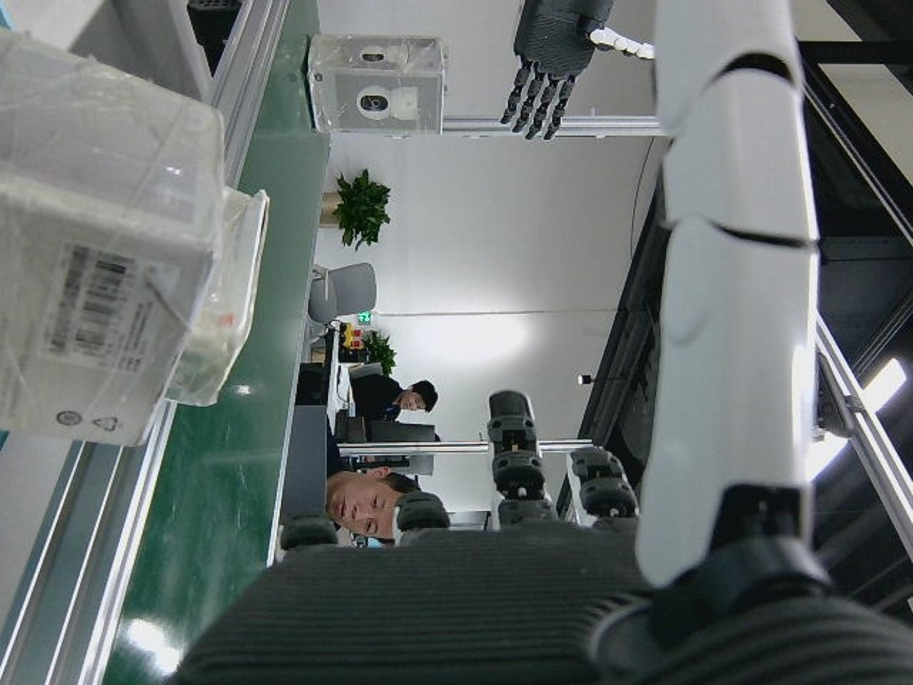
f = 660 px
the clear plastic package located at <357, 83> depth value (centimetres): 92.3
